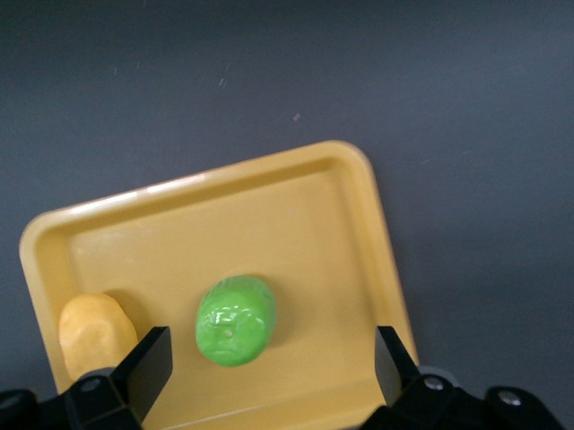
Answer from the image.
If you stretched a string from the potato seen at x=94, y=332 straight to the spot at x=319, y=188, how long would it be, in cm? Format: JSON
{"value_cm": 23.8}

If I'm looking through this camera, how far away is the spot at x=144, y=98, in cm? Format: JSON
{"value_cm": 33.7}

Is the camera closer to the spot at x=149, y=159 than to the apple seen at x=235, y=319? Format: JSON
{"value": false}

need distance the spot at x=149, y=159 to the apple seen at x=235, y=319
Report lengths in cm. Format: JSON
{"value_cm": 17.9}

What is the true 3D distance from the spot at x=144, y=98 to the spot at x=315, y=245, in cm? Format: JSON
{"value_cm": 22.0}

